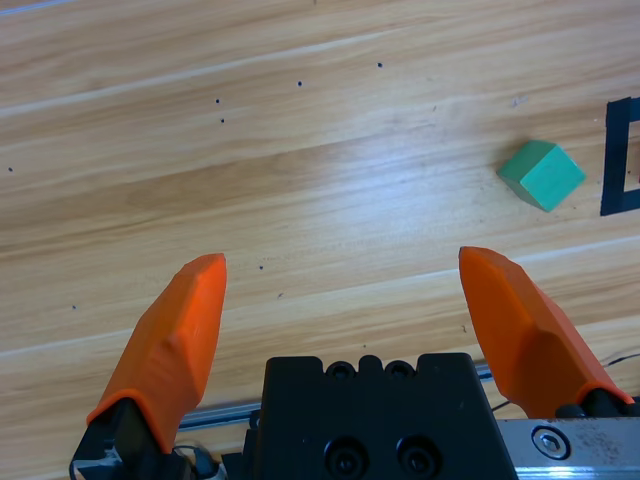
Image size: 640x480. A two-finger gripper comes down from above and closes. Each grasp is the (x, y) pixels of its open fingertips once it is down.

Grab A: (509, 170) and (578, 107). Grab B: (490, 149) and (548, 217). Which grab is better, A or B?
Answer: B

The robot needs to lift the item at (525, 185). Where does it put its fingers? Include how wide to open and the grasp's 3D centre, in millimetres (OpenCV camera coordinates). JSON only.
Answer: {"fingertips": [[489, 194], [566, 136]], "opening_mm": 78, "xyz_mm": [181, -67, 339]}

